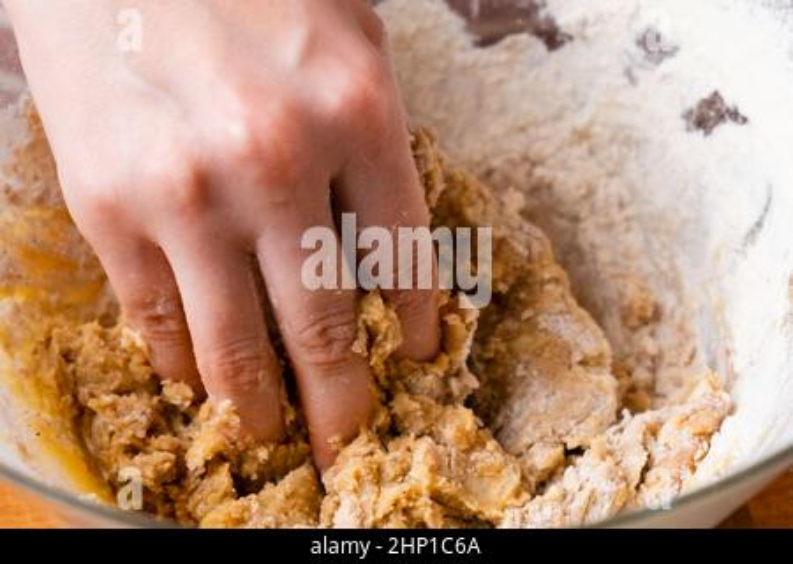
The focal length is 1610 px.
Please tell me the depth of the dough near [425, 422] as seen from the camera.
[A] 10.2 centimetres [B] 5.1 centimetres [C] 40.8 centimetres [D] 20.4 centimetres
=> C
